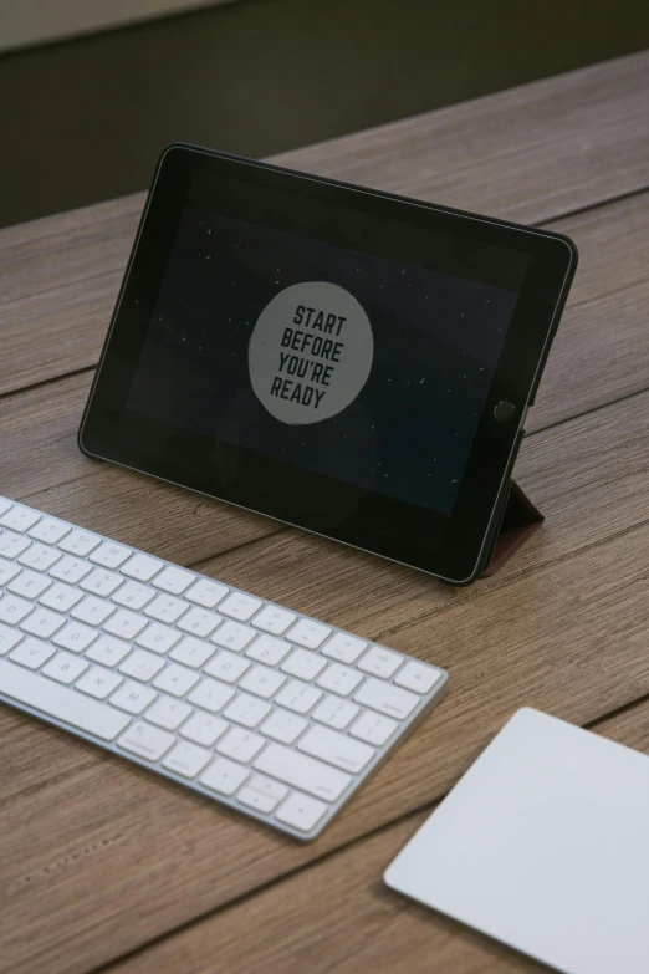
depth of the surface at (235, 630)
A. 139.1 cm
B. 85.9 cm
B. 85.9 cm
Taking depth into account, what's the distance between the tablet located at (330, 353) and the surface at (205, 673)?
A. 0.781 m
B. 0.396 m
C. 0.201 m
C. 0.201 m
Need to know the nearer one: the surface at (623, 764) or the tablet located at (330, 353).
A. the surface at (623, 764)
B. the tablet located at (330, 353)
A. the surface at (623, 764)
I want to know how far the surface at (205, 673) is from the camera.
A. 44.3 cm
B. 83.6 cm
B. 83.6 cm
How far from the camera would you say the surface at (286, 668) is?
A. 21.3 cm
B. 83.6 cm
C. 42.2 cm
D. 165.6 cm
B. 83.6 cm
